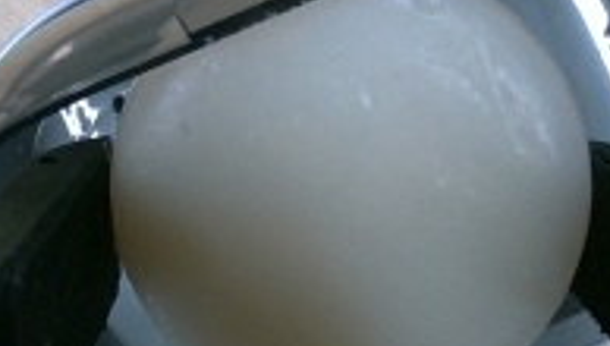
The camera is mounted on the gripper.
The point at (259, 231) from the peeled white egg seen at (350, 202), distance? 1.0 centimetres
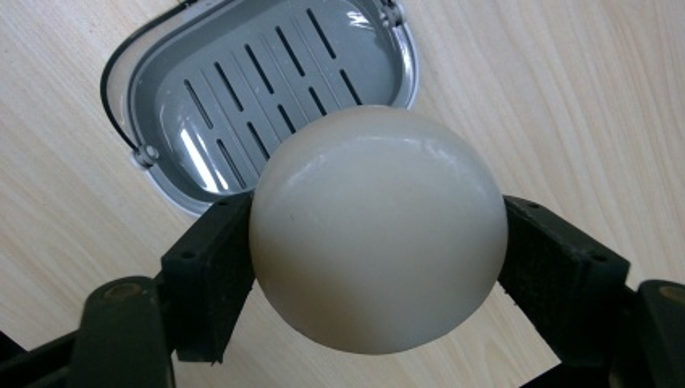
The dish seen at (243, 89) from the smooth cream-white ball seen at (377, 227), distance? 11.9 centimetres
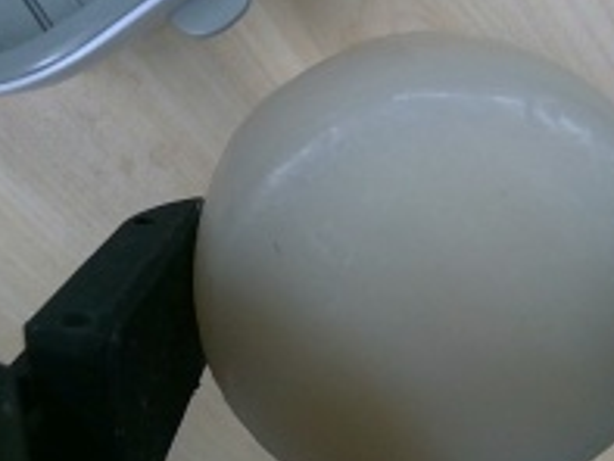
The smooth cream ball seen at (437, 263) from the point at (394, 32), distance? 13.4 centimetres
